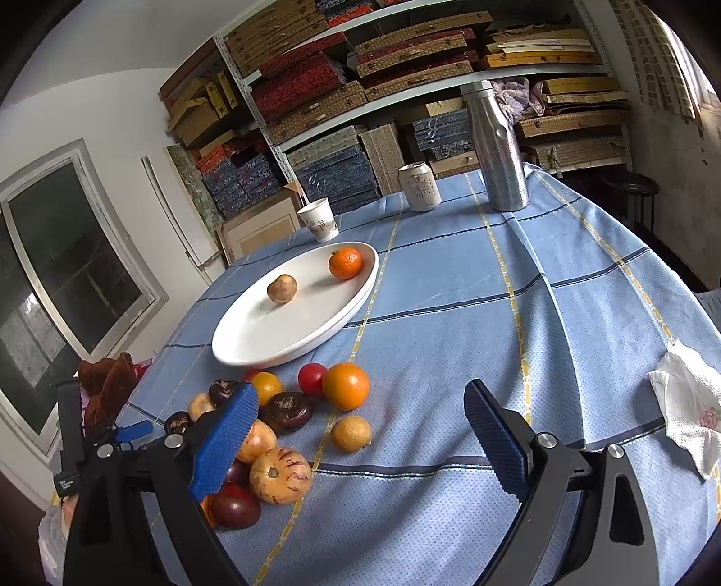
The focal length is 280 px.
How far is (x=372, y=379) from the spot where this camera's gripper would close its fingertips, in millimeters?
111

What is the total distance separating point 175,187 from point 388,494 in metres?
1.847

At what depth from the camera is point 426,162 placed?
3.988 feet

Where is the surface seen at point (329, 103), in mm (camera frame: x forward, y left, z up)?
(1061, 157, 975)

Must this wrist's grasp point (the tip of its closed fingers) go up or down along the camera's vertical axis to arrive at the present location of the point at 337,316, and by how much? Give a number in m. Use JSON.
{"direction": "up", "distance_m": 0.028}

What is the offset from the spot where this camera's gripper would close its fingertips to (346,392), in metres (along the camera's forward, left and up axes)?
(0.074, 0.013, -0.028)

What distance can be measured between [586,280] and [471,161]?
3.856 feet

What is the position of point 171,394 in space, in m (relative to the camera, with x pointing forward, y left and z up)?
(0.356, 0.309, -0.140)

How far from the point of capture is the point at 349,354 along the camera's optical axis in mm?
275

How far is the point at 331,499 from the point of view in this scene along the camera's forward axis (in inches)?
6.15

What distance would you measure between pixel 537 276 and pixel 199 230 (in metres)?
1.791

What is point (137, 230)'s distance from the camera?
1.097 m

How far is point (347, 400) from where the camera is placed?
20.4 cm

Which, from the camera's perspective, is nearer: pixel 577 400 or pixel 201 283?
pixel 577 400

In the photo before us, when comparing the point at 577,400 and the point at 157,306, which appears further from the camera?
the point at 157,306

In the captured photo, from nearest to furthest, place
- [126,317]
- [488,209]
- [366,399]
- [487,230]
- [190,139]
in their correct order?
[366,399] < [487,230] < [488,209] < [126,317] < [190,139]

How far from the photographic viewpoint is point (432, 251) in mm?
370

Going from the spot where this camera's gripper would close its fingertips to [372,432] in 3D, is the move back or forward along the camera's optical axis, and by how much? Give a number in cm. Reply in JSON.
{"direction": "forward", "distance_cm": 6.5}

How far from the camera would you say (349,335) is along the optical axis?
0.977 feet

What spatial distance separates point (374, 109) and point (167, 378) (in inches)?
52.09

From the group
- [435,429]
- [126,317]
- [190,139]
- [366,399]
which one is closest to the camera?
[435,429]

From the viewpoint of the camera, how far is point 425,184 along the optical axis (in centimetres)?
46.5

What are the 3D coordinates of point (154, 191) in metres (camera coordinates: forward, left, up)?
(1.181, 1.218, 0.677)

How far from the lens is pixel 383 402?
21.3 centimetres

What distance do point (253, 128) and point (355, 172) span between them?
2.880 ft

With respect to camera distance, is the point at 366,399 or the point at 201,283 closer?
the point at 366,399

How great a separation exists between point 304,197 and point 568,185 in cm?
136.0
